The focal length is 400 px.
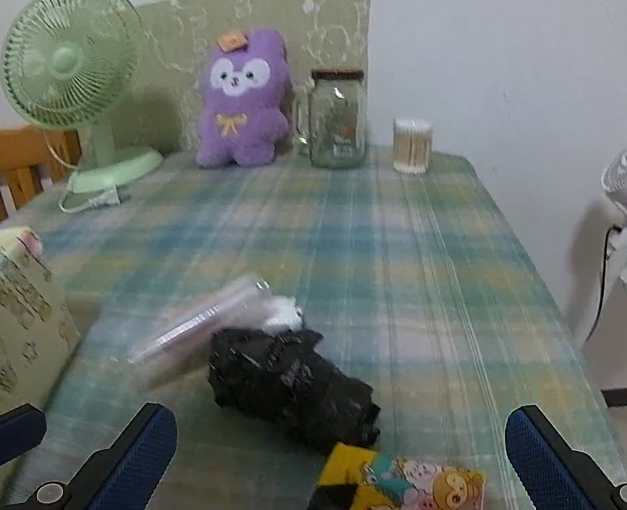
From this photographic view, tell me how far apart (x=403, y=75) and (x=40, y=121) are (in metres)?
0.557

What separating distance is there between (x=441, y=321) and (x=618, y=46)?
0.648 metres

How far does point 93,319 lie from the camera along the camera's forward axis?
28.8 cm

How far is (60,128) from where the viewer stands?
1.585 feet

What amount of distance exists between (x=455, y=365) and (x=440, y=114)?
0.498 m

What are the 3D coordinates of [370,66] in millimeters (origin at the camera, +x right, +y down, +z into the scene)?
(86, -304, 588)

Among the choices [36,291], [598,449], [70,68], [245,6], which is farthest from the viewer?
[245,6]

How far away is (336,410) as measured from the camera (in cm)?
18.6

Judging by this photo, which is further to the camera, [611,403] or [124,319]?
[611,403]

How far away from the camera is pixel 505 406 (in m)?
0.205

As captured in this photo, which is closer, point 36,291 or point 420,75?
point 36,291

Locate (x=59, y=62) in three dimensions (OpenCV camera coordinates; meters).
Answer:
(-0.336, -0.261, 0.406)

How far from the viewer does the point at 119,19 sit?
426 millimetres

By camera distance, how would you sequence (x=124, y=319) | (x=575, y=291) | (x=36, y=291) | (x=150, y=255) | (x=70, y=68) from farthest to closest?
(x=575, y=291) → (x=70, y=68) → (x=150, y=255) → (x=124, y=319) → (x=36, y=291)

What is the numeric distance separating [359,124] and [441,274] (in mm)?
293

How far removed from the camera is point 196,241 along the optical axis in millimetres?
391

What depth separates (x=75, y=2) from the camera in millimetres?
386

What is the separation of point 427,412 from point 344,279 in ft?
0.464

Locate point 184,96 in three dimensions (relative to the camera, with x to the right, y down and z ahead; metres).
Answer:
(-0.227, -0.281, 0.642)

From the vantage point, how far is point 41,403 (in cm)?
20.4

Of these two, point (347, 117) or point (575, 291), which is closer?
point (347, 117)

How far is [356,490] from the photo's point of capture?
0.145m

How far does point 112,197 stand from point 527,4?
69.3cm
